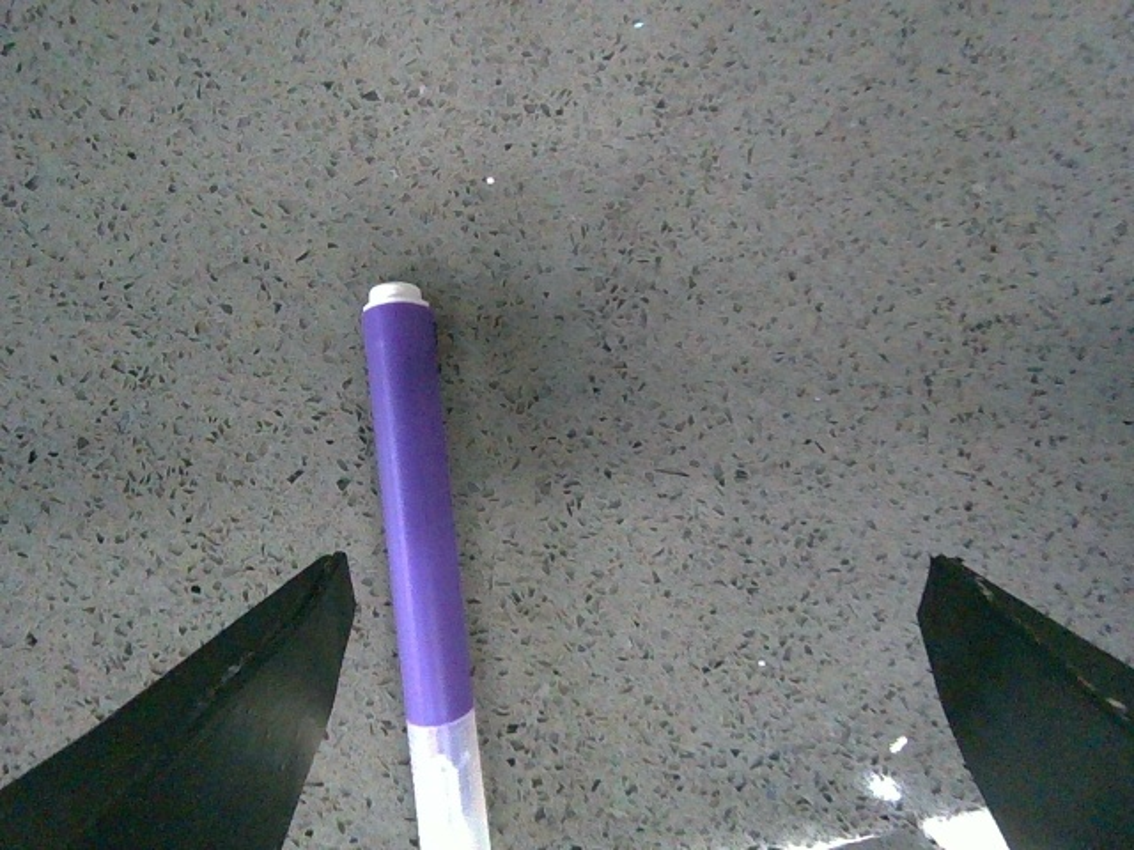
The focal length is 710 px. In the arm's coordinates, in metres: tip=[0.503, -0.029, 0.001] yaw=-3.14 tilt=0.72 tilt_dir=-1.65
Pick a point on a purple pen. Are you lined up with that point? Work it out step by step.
Purple pen: pixel (420, 533)
Spot straight below the gripper: (578, 579)
Gap right in the picture ≈ -0.036 m
Gap up in the picture ≈ 0.009 m
Picture right, in the arm's axes = (cos(yaw), sin(yaw)) = (cos(-3.14), sin(-3.14)) = (-1.000, -0.002)
Picture up, in the arm's axes = (-sin(yaw), cos(yaw)) = (0.002, -1.000)
Move = gap right × picture right + gap up × picture up = -0.036 × (-1.000, -0.002) + 0.009 × (0.002, -1.000) = (0.036, -0.009) m
Goal = tip + move = (0.503, -0.029) + (0.036, -0.009) = (0.539, -0.038) m
Distance to move = √(0.036² + (-0.009)²) = 0.037 m
Lined up (within 0.02 m)? 0.037 ≥ 0.02, so no
